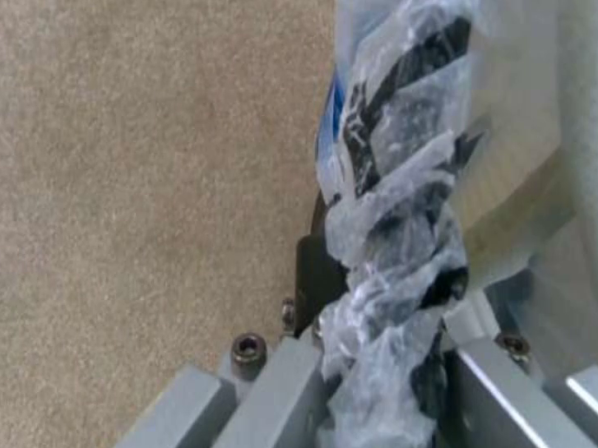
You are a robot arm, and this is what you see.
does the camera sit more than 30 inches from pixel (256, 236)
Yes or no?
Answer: No.
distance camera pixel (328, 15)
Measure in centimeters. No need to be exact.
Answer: 42 centimeters.
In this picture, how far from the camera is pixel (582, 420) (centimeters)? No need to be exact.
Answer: 7 centimeters.
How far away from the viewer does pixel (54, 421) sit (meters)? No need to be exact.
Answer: 0.34 meters.
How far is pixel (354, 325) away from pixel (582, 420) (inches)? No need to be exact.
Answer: 2 inches.
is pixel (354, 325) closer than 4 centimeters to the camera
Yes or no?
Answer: No.
